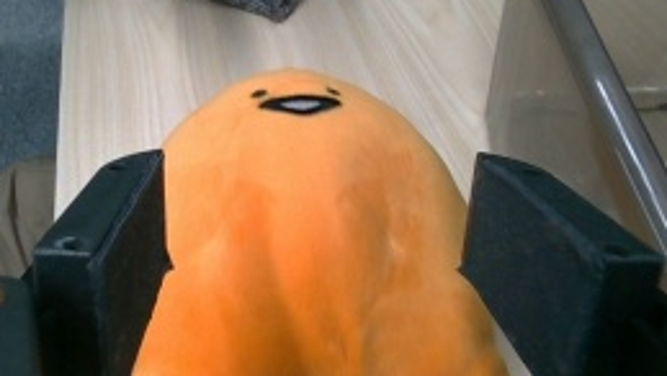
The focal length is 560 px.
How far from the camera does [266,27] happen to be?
36.0 cm

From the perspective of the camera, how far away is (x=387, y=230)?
0.554ft

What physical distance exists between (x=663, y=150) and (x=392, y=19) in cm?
16.7

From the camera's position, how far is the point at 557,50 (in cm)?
16.6

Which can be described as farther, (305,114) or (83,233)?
(305,114)

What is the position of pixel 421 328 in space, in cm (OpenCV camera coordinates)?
(2.3, 3.8, 16.1)

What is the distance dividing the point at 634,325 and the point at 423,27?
0.31 m

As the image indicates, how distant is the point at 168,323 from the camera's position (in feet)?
0.50

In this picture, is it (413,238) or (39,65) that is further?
(39,65)

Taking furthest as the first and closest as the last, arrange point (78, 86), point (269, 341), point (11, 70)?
point (11, 70) → point (78, 86) → point (269, 341)

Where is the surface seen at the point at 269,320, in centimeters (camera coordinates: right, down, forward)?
(-1.7, 3.5, 14.8)

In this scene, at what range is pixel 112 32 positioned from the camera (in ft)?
1.18

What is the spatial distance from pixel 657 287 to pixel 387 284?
91mm

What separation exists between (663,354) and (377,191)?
106mm

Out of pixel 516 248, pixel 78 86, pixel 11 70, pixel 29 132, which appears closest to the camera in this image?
pixel 516 248

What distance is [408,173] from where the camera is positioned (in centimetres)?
18.5

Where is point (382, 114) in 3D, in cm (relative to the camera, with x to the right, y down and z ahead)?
(1.6, -2.6, 19.9)

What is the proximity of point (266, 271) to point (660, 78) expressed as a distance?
0.28 m

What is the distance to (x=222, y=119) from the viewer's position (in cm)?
18.7

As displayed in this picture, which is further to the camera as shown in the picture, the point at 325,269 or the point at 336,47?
the point at 336,47

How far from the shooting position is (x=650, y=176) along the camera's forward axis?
0.13m

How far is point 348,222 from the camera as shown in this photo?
160 mm

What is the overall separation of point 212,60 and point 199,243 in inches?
8.29
